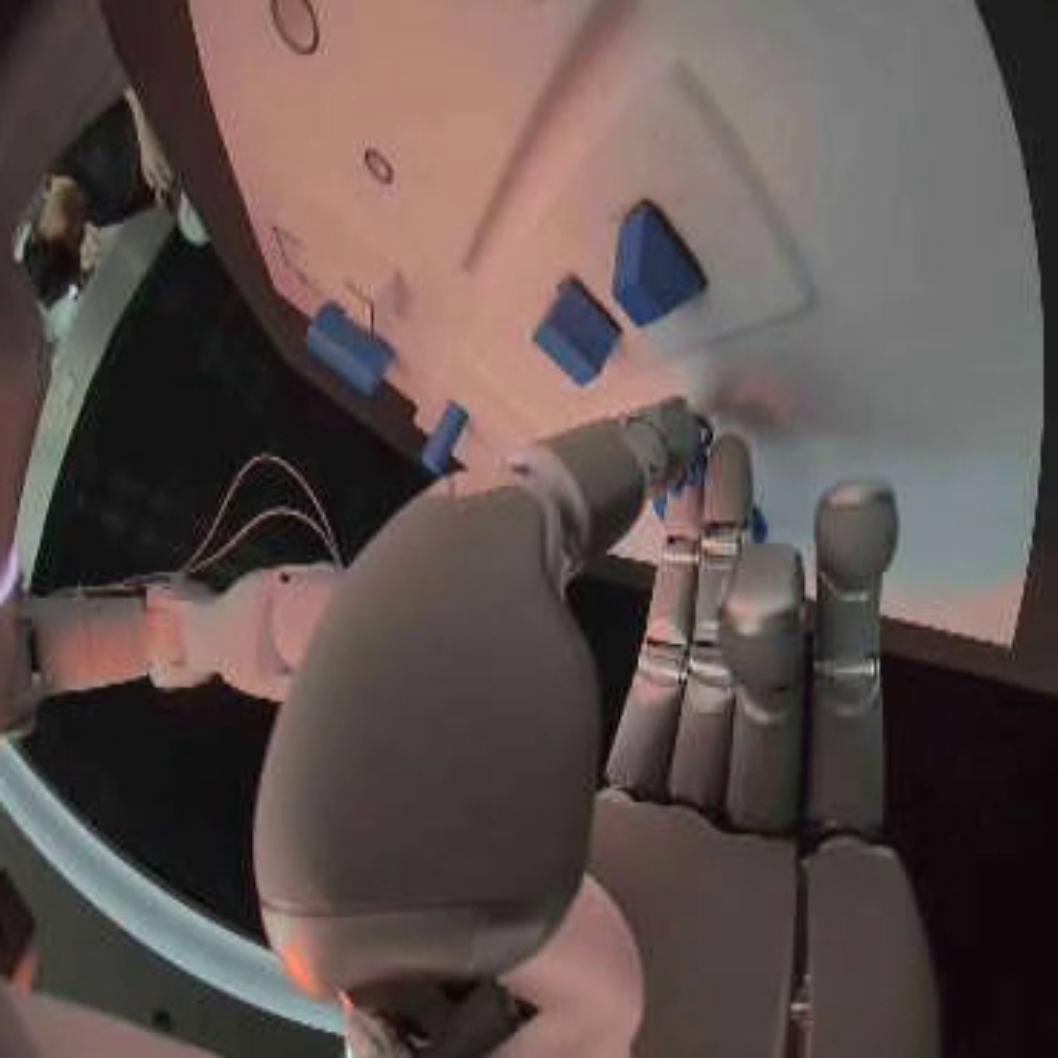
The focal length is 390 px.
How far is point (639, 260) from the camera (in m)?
0.072
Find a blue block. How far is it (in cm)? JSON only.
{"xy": [654, 271], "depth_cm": 7.4}
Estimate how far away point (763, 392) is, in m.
0.108
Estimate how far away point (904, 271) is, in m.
0.055
